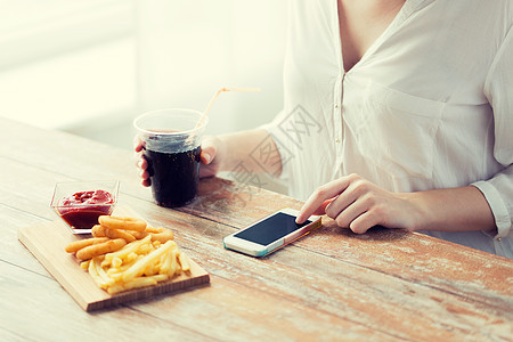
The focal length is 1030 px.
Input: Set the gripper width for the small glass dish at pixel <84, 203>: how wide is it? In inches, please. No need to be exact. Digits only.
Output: 3
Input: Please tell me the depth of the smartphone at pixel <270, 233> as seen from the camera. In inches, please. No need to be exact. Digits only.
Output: 47
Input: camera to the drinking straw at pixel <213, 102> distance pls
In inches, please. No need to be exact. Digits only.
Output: 52
